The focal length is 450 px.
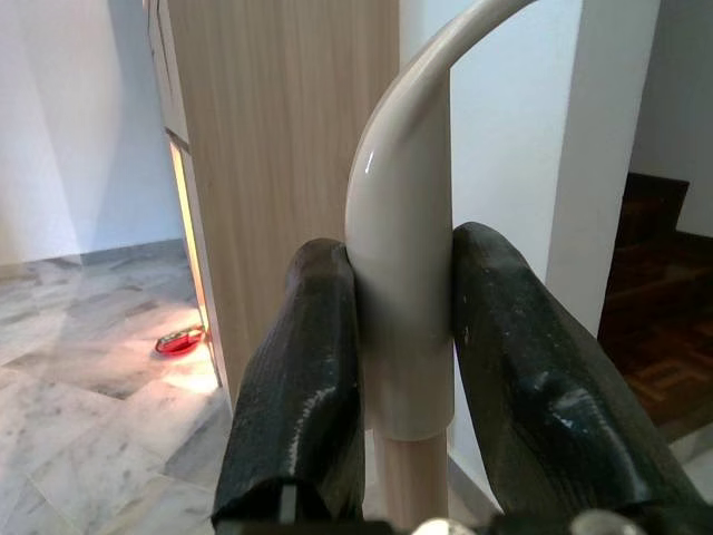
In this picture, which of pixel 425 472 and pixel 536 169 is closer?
pixel 425 472

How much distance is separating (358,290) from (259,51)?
865 mm

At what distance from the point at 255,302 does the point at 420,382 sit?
90.9 centimetres

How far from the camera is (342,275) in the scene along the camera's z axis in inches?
2.99

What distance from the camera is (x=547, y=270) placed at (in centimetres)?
65.7

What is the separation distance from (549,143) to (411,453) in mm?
612

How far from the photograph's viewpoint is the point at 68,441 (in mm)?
1177

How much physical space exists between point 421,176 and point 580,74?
1.939 ft

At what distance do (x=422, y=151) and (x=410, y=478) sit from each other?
7.5 cm

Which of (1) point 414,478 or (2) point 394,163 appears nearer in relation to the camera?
(2) point 394,163

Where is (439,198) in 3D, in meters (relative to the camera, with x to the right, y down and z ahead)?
(0.014, -0.011, 0.081)

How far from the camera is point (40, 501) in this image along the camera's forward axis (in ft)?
3.298

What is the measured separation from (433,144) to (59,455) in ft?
4.642

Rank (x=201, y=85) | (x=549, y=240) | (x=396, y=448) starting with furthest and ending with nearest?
(x=201, y=85) → (x=549, y=240) → (x=396, y=448)

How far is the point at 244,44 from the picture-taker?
82.1 centimetres

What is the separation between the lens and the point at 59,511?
977 mm

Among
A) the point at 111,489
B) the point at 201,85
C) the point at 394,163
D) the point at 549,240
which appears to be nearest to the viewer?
the point at 394,163

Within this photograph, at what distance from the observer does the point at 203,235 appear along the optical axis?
89.7 cm

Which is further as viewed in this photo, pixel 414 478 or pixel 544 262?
pixel 544 262

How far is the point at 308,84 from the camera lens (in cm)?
87.8

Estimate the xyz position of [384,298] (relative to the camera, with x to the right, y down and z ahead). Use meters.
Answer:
(0.004, 0.007, 0.084)

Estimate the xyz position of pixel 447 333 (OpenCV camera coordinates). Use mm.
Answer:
(17, 15, 90)

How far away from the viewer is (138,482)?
104.4cm
